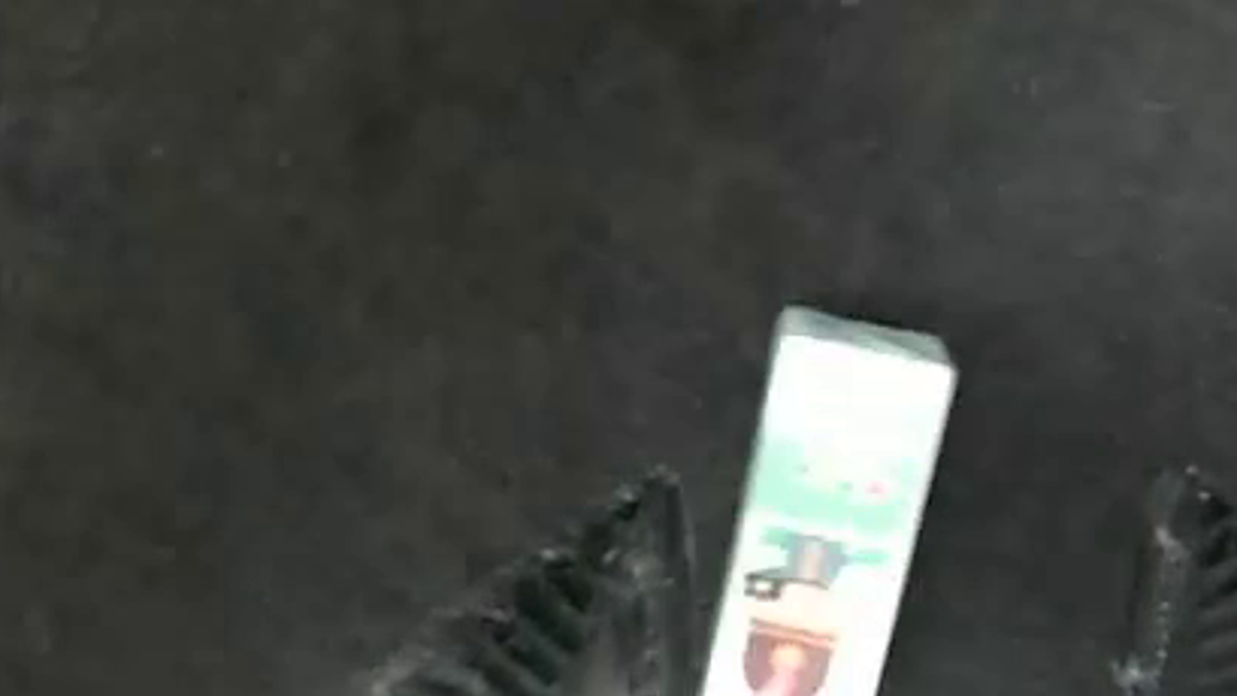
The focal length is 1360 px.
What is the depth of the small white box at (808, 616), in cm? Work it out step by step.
Real size ~ 1.8 cm
Endpoints: (723, 598), (889, 634)
Size in the image = sqrt((889 - 723)**2 + (634 - 598)**2) = 170 px
Depth = focal length * real size / size in the image = 1360 * 1.8 / 170 = 14.4 cm
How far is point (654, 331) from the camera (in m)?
0.144
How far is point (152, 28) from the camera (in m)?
0.139
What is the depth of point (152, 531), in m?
0.151
